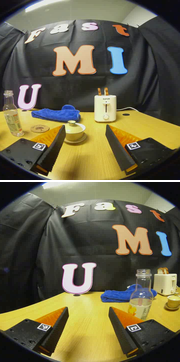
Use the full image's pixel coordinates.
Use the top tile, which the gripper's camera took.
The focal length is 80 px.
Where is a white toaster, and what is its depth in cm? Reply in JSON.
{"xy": [105, 108], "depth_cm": 43.4}
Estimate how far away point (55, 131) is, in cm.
11.1
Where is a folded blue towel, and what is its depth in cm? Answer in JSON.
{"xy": [56, 114], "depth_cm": 49.9}
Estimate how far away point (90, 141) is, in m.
0.245
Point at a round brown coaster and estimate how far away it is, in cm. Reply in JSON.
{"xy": [40, 128], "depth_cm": 31.3}
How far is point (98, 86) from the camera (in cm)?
71.6
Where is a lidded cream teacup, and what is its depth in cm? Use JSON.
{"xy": [74, 131], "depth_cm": 22.7}
